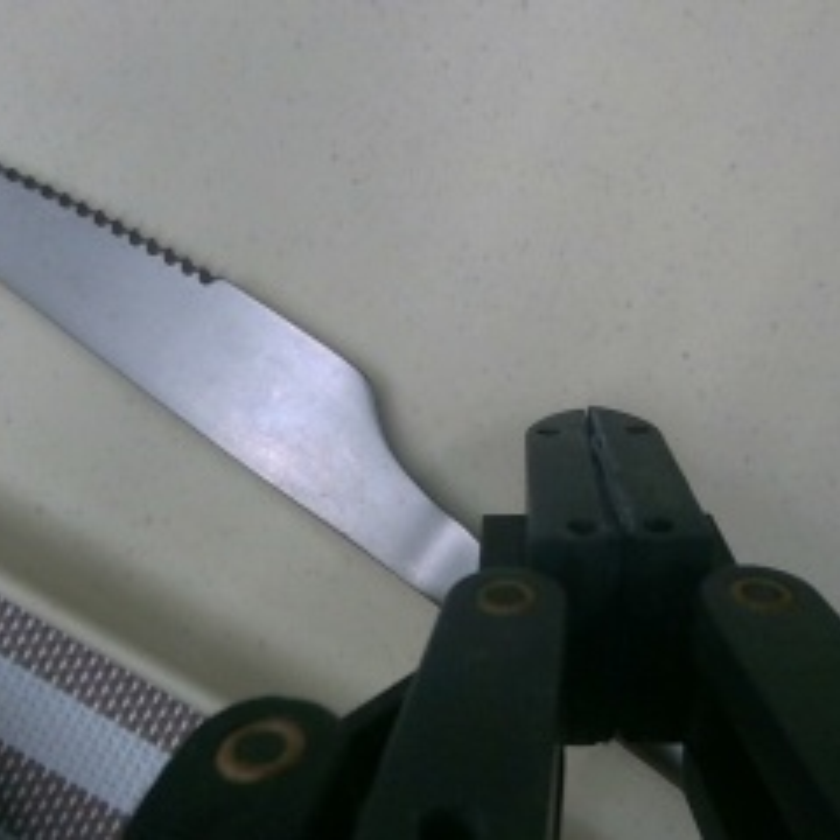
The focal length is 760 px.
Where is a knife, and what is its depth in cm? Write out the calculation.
Position in the image: (204, 351)
Opposite edges: (110, 362), (185, 260)
Size in the image = √((185 - 110)² + (362 - 260)²) = 127 px
Actual size ≈ 2.0 cm
Distance = focal length · actual size / size in the image = 760 · 2.0 / 127 = 12.0 cm
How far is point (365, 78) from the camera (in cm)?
11.7
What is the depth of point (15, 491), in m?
0.12
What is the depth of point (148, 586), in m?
0.12
